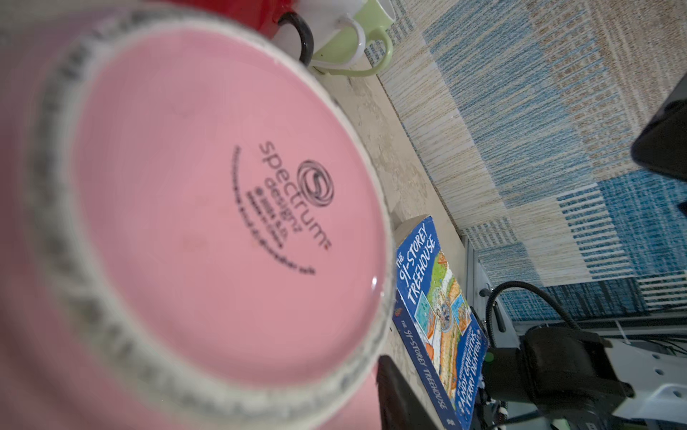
**Question:** ok so the surface at x=418, y=102 and the surface at x=361, y=105, which one is further away from the camera in this shot
Answer in a sentence.
**Answer:** Of the surface at x=418, y=102 and the surface at x=361, y=105, the one with the larger depth is the surface at x=418, y=102.

**Question:** Distance, the surface at x=398, y=186 to the surface at x=467, y=134? Give it in cm. Answer in a sentence.
**Answer:** The surface at x=398, y=186 and the surface at x=467, y=134 are 24.5 cm apart.

**Question:** Which sits in front relative to the camera, the surface at x=534, y=120 or the surface at x=494, y=349? Answer in a sentence.
**Answer:** Between the surface at x=534, y=120 and the surface at x=494, y=349, the lens is nearest to the surface at x=494, y=349.

**Question:** Is the surface at x=398, y=186 set back farther from the camera than the surface at x=467, y=134?
**Answer:** No.

